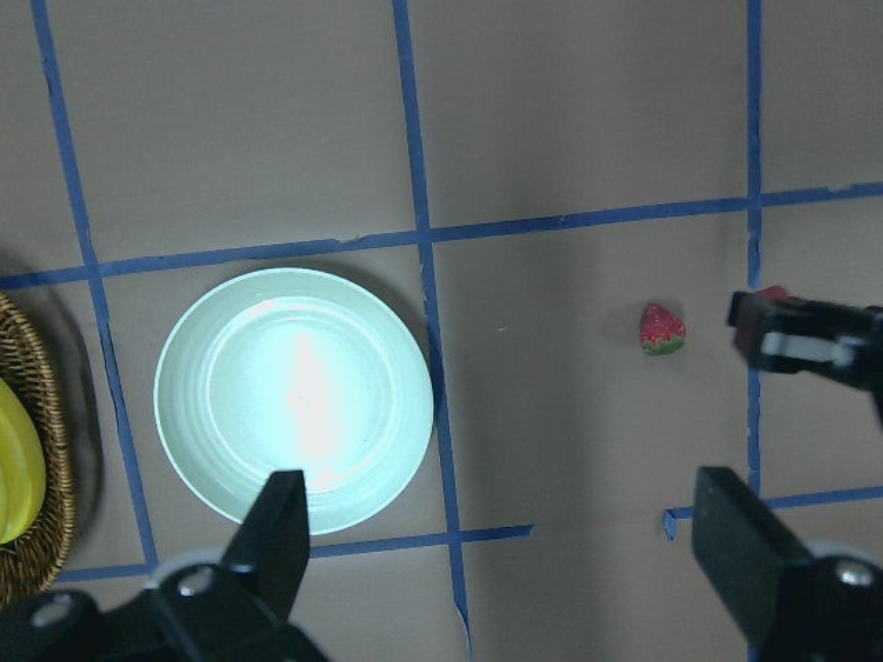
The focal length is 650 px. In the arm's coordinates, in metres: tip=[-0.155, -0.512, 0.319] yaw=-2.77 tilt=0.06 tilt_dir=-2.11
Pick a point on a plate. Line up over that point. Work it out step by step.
Plate: at (290, 368)
Where the gripper would land: (459, 308)
Offset right in the image: about -0.124 m
Offset up in the image: about -0.041 m
Image right, in the arm's axes = (cos(yaw), sin(yaw)) = (cos(-2.77), sin(-2.77)) = (-0.932, -0.363)
Image up, in the arm's axes = (-sin(yaw), cos(yaw)) = (0.363, -0.932)
Move = offset right * image right + offset up * image up = -0.124 * (-0.932, -0.363) + (-0.041) * (0.363, -0.932) = (0.101, 0.083) m
Target = tip + move = (-0.155, -0.512) + (0.101, 0.083) = (-0.054, -0.429) m
Distance to move = sqrt(0.101^2 + 0.083^2) = 0.131 m
Already lined up (within 0.02 m)? 0.131 >= 0.02, so no
